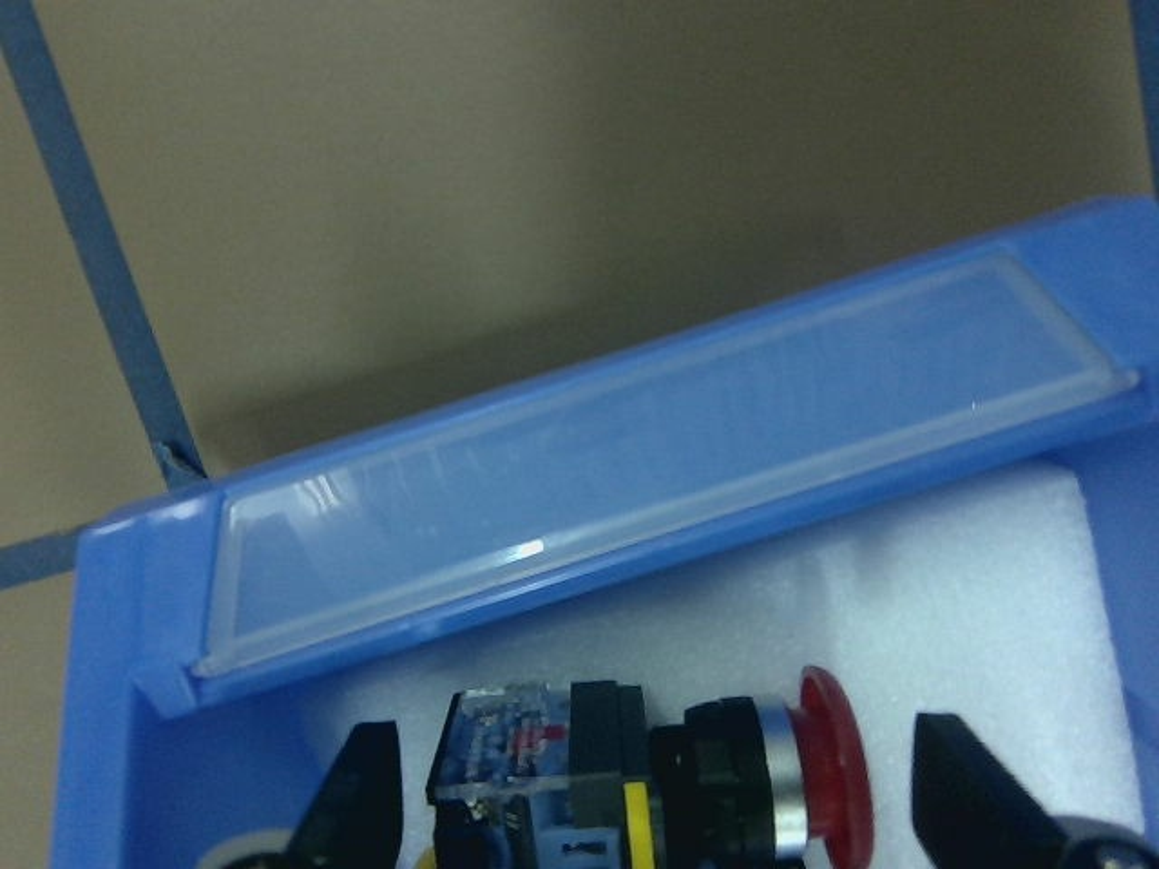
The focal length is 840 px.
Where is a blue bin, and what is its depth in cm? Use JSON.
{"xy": [107, 723], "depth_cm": 13.1}
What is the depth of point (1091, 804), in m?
0.186
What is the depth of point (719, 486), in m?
0.134
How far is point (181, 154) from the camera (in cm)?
18.2
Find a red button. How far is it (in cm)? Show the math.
Pixel: (823, 790)
Opposite edges: (803, 773), (865, 762)
Size in the image = √((865 - 803)² + (773 - 762)²) = 63 px
True size ≈ 1.1 cm
Depth = focal length × true size / size in the image = 840 × 1.1 / 63 = 14.7 cm
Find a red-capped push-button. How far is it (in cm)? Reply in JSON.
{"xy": [725, 797], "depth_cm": 14.7}
